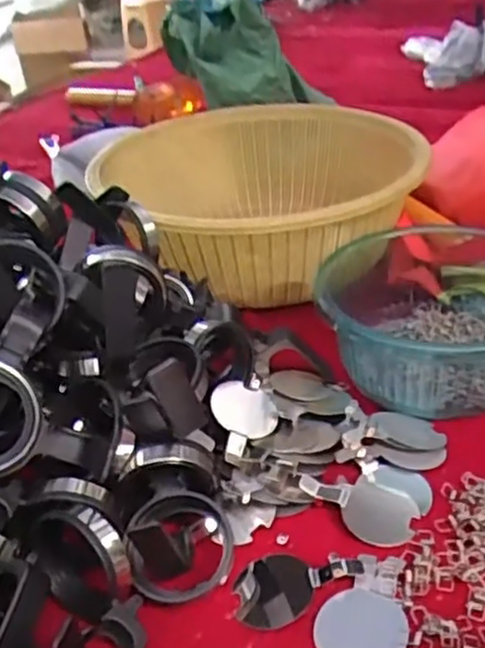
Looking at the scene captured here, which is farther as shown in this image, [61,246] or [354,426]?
[61,246]

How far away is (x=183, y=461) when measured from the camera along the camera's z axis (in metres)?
0.462

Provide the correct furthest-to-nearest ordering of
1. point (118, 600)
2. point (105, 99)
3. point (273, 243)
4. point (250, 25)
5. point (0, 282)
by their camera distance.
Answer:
point (105, 99)
point (250, 25)
point (273, 243)
point (0, 282)
point (118, 600)

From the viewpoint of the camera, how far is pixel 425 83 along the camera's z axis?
1456 mm

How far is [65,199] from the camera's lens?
2.141 ft

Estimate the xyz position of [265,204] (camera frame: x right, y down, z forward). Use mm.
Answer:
(32, -160, 975)

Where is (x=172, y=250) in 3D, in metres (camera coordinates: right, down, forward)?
(-0.065, -0.068, 0.683)

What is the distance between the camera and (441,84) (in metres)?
1.439

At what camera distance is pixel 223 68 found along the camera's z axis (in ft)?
3.055

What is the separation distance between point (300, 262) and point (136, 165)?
338 mm

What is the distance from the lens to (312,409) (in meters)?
0.582

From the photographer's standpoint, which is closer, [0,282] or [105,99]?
[0,282]

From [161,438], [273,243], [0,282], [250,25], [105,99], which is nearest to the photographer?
[161,438]

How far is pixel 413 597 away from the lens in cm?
42.1

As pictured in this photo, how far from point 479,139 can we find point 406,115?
560mm

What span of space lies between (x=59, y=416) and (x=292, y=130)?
54.9cm

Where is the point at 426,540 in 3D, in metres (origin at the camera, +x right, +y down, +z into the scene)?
(0.125, 0.147, 0.459)

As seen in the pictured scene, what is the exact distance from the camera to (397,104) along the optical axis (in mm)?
1380

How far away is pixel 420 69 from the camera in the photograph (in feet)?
5.091

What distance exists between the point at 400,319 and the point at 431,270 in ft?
0.197

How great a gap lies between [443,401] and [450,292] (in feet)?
0.505

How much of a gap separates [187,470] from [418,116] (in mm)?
1010

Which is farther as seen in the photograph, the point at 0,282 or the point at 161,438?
the point at 0,282
